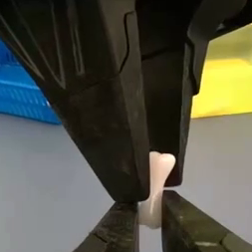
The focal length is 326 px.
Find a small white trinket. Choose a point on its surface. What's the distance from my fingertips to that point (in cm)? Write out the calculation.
Where the fingertips would meet: at (147, 210), depth: about 10.9 cm
Small white trinket: at (154, 181), depth: about 10.7 cm
Forward = object depth - fingertip depth = 10.7 - 10.9 = -0.2 cm
Right of the fingertips: about 0.2 cm
Down from the fingertips: about -1.0 cm
Distance = sqrt(forward^2 + right^2 + down^2) = sqrt((-0.2)^2 + 0.2^2 + (-1.0)^2) = 1.0 cm
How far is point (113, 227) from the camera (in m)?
0.078
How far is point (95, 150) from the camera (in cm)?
10.0
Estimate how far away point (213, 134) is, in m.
0.347
